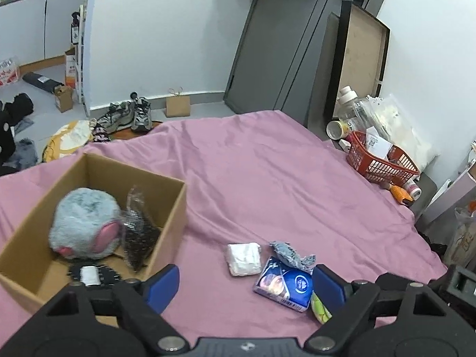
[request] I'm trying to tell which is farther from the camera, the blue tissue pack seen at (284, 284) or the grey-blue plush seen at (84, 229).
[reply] blue tissue pack
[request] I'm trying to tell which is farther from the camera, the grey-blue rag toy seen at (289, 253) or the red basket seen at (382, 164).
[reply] red basket
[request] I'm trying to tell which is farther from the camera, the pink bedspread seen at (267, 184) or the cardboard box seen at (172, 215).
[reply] pink bedspread
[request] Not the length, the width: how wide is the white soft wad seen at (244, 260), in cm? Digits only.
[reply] 4.4
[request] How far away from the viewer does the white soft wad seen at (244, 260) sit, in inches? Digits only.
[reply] 12.7
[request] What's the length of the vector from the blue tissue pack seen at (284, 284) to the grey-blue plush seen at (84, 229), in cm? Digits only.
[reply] 24.8
